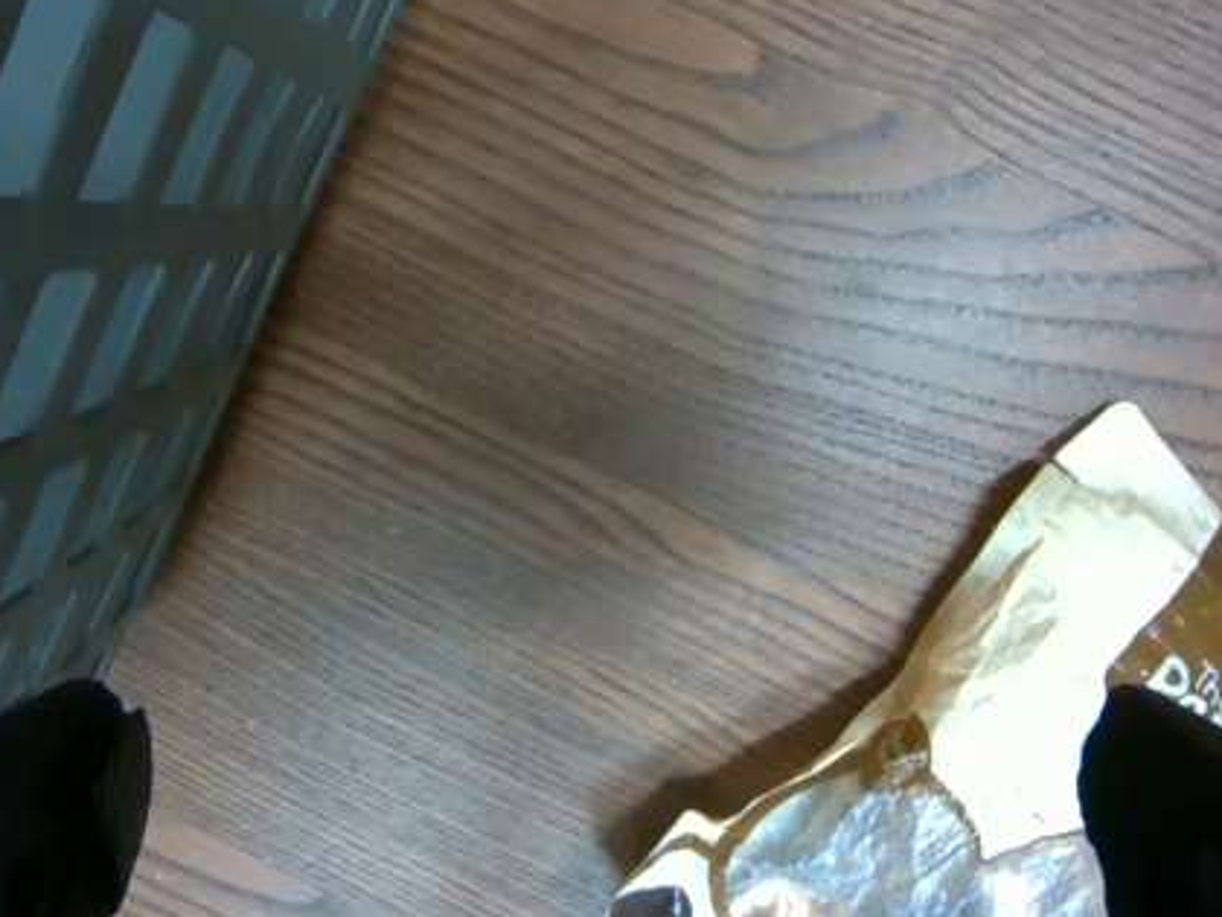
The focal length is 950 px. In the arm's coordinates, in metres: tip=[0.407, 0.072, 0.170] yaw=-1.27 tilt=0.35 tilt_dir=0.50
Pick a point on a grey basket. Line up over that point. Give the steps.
Grey basket: pixel (7, 80)
Spot straight below the gripper: (623, 451)
Offset right in the image ≈ -0.058 m
Offset up in the image ≈ 0.065 m
Image right, in the arm's axes = (cos(yaw), sin(yaw)) = (cos(-1.27), sin(-1.27)) = (0.296, -0.955)
Image up, in the arm's axes = (-sin(yaw), cos(yaw)) = (0.955, 0.296)
Move = offset right * image right + offset up * image up = -0.058 * (0.296, -0.955) + 0.065 * (0.955, 0.296) = (0.045, 0.075) m
New position = tip + move = (0.407, 0.072) + (0.045, 0.075) = (0.452, 0.147) m
Length of the move = sqrt(0.045^2 + 0.075^2) = 0.087 m
Lined up already (within 0.02 m)? 0.087 >= 0.02, so no
